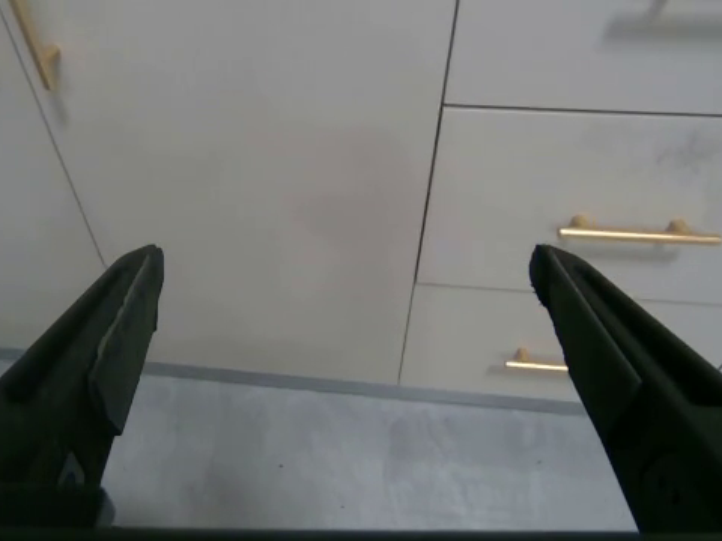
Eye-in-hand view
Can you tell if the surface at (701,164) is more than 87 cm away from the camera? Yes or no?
no
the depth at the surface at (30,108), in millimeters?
439 mm
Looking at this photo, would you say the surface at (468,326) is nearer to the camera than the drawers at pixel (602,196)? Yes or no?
no
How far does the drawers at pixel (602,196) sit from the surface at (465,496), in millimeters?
417 mm
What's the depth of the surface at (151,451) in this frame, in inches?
27.9 in
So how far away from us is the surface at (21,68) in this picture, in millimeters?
415 mm
